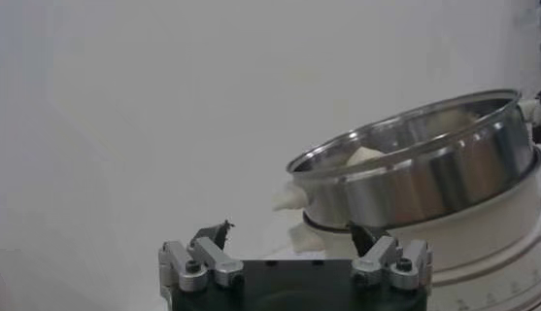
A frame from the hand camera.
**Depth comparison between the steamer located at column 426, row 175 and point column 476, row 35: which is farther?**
Point column 476, row 35 lies farther out.

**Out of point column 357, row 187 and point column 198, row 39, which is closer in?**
Closer: point column 357, row 187

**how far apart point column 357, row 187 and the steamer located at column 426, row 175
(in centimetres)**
Estimated: 6.3 centimeters.

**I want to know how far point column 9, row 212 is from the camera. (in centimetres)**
It's 60.4 centimeters away.

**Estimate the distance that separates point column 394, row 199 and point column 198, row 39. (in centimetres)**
Looks like 54.6 centimeters.

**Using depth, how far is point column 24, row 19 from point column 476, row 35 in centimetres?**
Best guess: 105.4 centimeters.

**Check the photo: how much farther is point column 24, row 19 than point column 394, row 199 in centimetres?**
Estimated 29.1 centimeters.

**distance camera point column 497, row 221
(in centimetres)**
That's 29.0 centimeters.

